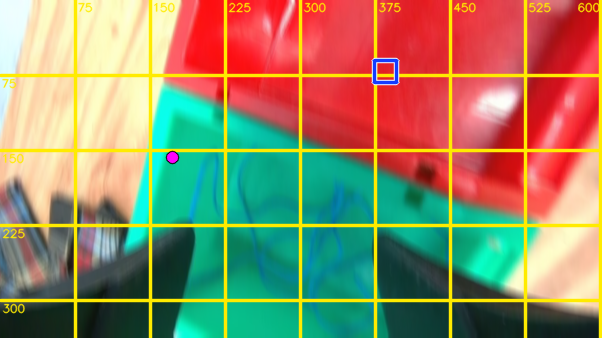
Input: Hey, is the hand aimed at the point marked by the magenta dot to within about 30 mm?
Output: Nope
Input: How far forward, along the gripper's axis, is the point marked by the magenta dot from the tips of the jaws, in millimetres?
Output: 41
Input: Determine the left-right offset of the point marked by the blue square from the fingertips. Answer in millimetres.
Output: 57 right
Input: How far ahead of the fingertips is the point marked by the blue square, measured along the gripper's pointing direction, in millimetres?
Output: 95
